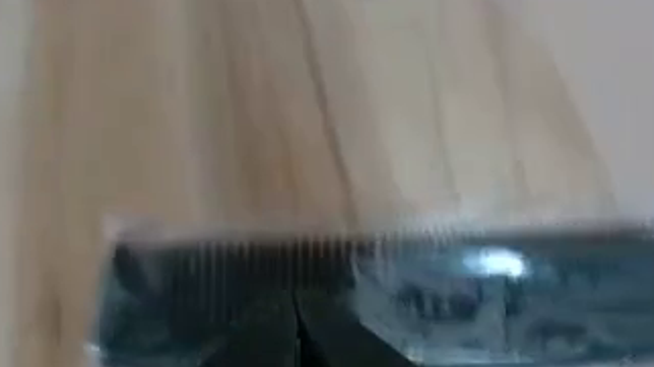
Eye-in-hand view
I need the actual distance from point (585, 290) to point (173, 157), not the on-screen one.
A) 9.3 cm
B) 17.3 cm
A
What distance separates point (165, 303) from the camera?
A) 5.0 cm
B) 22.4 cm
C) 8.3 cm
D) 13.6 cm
D
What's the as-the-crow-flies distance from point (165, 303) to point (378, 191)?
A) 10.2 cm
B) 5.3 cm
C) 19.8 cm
B
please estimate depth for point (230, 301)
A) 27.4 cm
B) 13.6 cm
B
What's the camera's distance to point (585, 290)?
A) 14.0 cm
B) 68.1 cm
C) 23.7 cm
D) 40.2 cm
A
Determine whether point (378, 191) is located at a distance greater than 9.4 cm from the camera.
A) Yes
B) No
A
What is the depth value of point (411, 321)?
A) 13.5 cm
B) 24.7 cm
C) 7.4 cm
A
